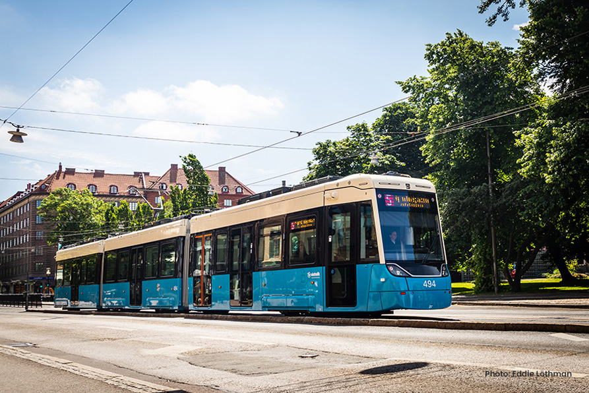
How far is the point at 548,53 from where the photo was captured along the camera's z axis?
1089 inches

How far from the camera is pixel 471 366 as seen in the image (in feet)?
22.2

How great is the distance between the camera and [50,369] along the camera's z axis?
27.2 feet

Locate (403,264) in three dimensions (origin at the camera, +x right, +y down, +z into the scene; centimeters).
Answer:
(248, 155, 1444)

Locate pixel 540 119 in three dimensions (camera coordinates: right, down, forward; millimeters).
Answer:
(10961, -3453, 28250)

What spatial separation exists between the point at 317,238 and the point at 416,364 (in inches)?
352

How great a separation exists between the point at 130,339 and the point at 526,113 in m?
26.7

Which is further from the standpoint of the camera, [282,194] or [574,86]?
[574,86]

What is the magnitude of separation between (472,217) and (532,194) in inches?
138

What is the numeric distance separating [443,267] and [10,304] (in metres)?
45.1

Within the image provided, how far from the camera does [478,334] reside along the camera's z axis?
10.1 m

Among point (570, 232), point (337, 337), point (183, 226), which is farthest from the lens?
point (570, 232)

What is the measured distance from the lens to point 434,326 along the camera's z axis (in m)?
11.8

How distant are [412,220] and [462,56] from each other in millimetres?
23134

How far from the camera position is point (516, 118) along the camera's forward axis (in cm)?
3281

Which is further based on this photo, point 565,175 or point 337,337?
point 565,175

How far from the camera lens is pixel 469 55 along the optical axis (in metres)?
35.2

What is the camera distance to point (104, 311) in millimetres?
29750

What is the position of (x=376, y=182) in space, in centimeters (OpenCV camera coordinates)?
(196, -32, 1509)

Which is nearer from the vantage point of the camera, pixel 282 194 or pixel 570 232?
pixel 282 194

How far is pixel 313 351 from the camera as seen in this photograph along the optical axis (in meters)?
8.95

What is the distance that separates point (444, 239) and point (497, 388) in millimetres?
30930

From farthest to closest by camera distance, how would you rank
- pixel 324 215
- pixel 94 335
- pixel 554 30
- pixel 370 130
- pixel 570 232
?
pixel 370 130 > pixel 570 232 > pixel 554 30 > pixel 324 215 > pixel 94 335
